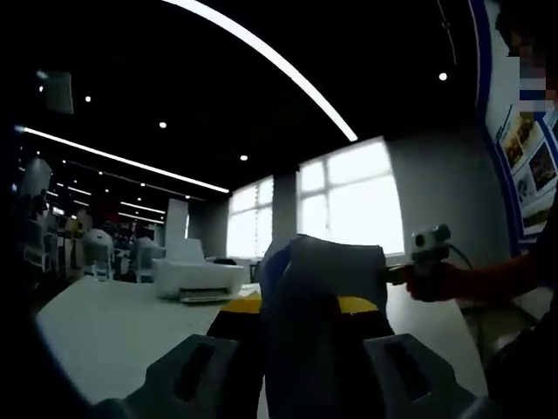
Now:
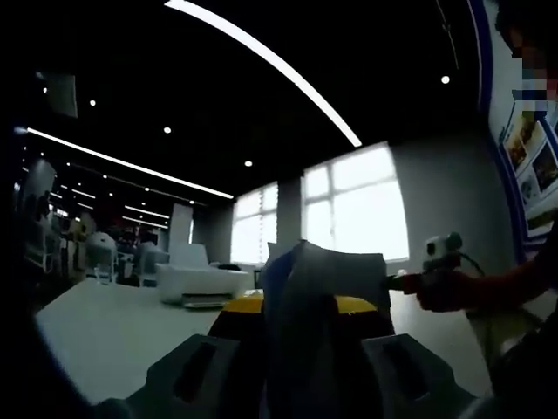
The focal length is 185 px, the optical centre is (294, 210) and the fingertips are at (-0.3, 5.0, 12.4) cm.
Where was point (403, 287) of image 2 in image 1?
[399, 280]
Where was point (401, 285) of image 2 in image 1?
[399, 279]
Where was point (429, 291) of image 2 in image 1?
[421, 284]
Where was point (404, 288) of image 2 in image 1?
[397, 281]
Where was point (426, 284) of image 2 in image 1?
[419, 275]
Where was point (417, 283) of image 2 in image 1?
[411, 275]
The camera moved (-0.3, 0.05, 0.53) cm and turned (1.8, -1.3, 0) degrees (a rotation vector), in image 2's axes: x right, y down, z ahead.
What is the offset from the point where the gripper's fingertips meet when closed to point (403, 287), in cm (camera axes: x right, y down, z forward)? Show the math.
In image 1: (399, 280)
Lens distortion: too large to triangulate
Depth by eye ~ 24.1 cm
Right of the camera ~ 17.5 cm
Down from the camera ~ 12.4 cm
From the fingertips = (right, down, depth) - fingertips = (17.5, 12.4, 24.1) - (-0.3, 5.0, 12.4) = (17.8, 7.4, 11.7) cm
Between the fingers? no
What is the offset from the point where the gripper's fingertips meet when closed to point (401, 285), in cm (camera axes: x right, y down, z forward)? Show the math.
In image 1: (399, 279)
Lens distortion: too large to triangulate
Depth by eye ~ 24.3 cm
Right of the camera ~ 17.2 cm
Down from the camera ~ 12.1 cm
From the fingertips = (right, down, depth) - fingertips = (17.2, 12.1, 24.3) - (-0.3, 5.0, 12.4) = (17.5, 7.1, 11.9) cm
Between the fingers? no
